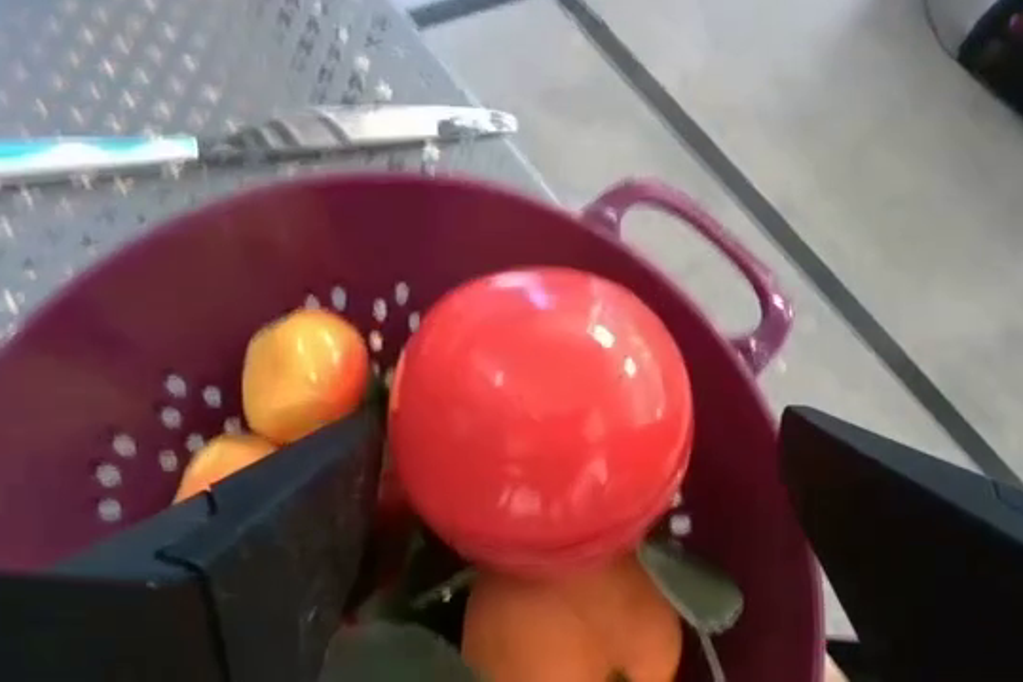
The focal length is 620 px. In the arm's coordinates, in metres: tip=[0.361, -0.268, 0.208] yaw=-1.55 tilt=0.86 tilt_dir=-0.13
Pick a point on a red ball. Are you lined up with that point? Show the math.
Red ball: pixel (541, 418)
Going straight down, the gripper lands at: (595, 442)
Gap right in the image ~ -0.012 m
Gap up in the image ~ -0.002 m
Image right, in the arm's axes = (cos(yaw), sin(yaw)) = (cos(-1.55), sin(-1.55)) = (0.021, -1.000)
Image up, in the arm's axes = (-sin(yaw), cos(yaw)) = (1.000, 0.021)
Move = gap right * image right + gap up * image up = -0.012 * (0.021, -1.000) + (-0.002) * (1.000, 0.021) = (-0.002, 0.012) m
Target = tip + move = (0.361, -0.268) + (-0.002, 0.012) = (0.359, -0.256) m
Length of the move = sqrt((-0.002)**2 + 0.012**2) = 0.012 m
Lined up (within 0.02 m)? 0.012 < 0.02, so yes
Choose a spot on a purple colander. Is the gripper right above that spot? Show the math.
Purple colander: pixel (48, 473)
Going straight down, the gripper lands at: (595, 442)
Gap right in the image ~ -0.096 m
Gap up in the image ~ -0.006 m
Image right, in the arm's axes = (cos(yaw), sin(yaw)) = (cos(-1.55), sin(-1.55)) = (0.021, -1.000)
Image up, in the arm's axes = (-sin(yaw), cos(yaw)) = (1.000, 0.021)
Move = gap right * image right + gap up * image up = -0.096 * (0.021, -1.000) + (-0.006) * (1.000, 0.021) = (-0.008, 0.096) m
Target = tip + move = (0.361, -0.268) + (-0.008, 0.096) = (0.353, -0.172) m
Length of the move = sqrt((-0.008)**2 + 0.096**2) = 0.096 m
Lined up (within 0.02 m)? 0.096 >= 0.02, so no
